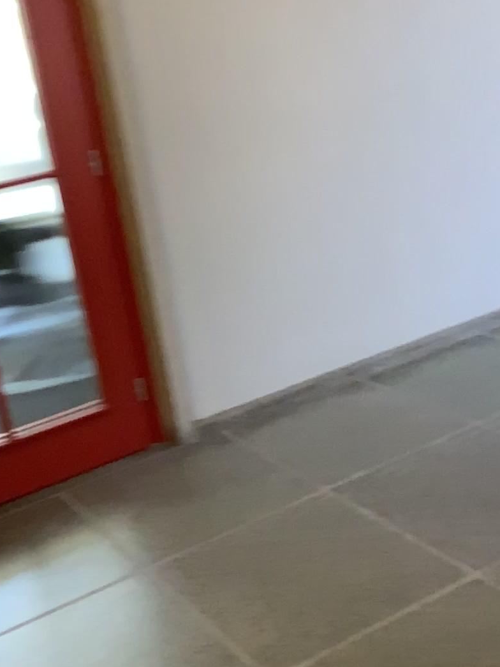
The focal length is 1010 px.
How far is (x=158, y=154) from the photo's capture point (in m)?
3.62

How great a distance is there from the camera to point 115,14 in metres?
3.45

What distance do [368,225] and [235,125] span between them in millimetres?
767

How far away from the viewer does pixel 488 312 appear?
456cm

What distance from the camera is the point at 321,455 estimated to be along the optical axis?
3612 mm

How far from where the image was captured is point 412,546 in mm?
2963

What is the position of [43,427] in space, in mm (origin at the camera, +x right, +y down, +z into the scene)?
(-751, 340, 3664)

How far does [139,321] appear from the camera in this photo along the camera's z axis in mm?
3767

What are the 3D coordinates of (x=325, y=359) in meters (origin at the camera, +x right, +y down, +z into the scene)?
(0.31, 0.11, 4.22)

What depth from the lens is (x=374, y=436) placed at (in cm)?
369

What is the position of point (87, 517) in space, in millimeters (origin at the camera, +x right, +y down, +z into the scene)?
(-553, 625, 3413)

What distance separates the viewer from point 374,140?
4.12m

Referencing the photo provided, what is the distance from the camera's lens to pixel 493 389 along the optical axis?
12.9ft

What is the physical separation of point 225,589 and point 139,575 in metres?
0.29
